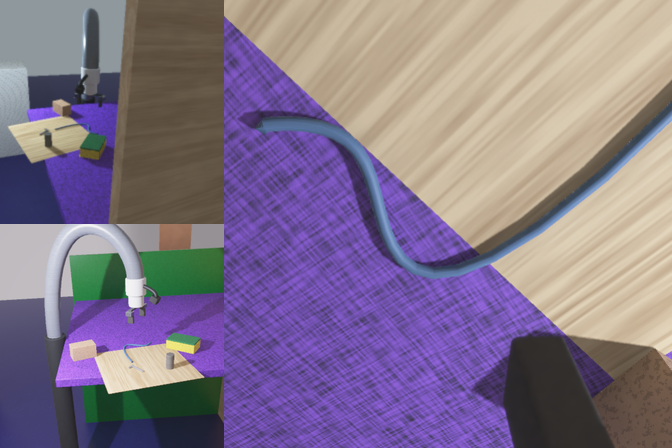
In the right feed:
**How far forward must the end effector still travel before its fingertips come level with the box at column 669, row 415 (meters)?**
0.071 meters

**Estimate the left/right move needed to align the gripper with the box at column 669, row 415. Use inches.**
Right: 5.7 inches

